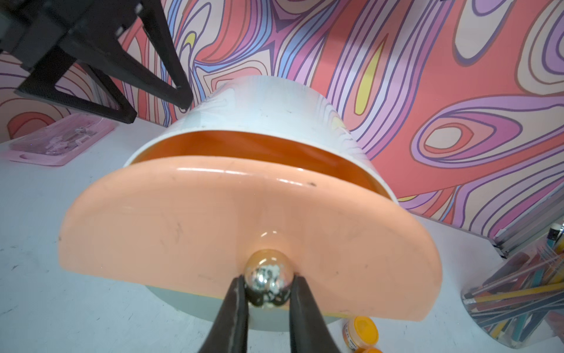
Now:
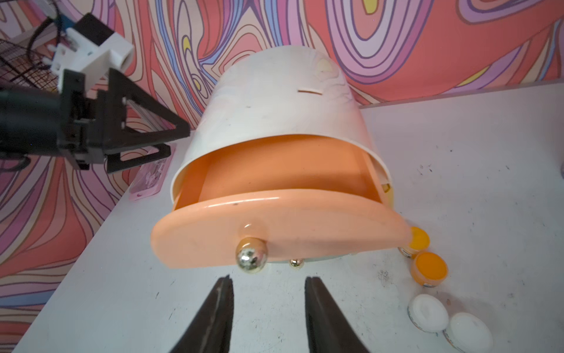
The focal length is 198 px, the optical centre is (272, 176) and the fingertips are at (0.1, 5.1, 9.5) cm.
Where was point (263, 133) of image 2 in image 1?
[309, 139]
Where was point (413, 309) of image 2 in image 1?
out of view
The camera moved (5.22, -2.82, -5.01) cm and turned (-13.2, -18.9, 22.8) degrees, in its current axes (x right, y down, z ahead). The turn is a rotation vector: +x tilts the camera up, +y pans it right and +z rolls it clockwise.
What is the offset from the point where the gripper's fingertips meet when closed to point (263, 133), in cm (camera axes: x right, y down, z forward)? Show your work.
In image 1: (309, 139)
Lens distortion: small
Without the rotation = (309, 139) rotated by (13.2, 18.9, -22.8) degrees = (357, 53)
Shift in x = 357 - 263 = 94 px
Pixels from centre = 357 - 272 = 85 px
Depth = (focal length × move right - pixels from centre × move ahead) / shift = (198 × 5.22 - 85 × (-5.01)) / 94 = (1033.56 - (-425.85)) / 94 = 1459.41 / 94 = 15.5 cm
Right of the camera ≈ -0.7 cm
Down from the camera ≈ -3.1 cm
Offset = (right, down, depth) - fingertips = (-0.7, -3.1, 15.5) - (0.1, 5.1, 9.5) = (-0.8, -8.2, 6.0) cm
Would the fingertips close on that exact spot? no
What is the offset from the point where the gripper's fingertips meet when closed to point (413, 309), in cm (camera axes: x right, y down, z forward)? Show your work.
In image 1: out of view, so can't triangulate
Depth ≈ 22.9 cm
Right of the camera ≈ 16.5 cm
Down from the camera ≈ 14.4 cm
Offset = (right, down, depth) - fingertips = (16.5, 14.4, 22.9) - (0.1, 5.1, 9.5) = (16.4, 9.3, 13.4) cm
Would the fingertips close on that exact spot? no
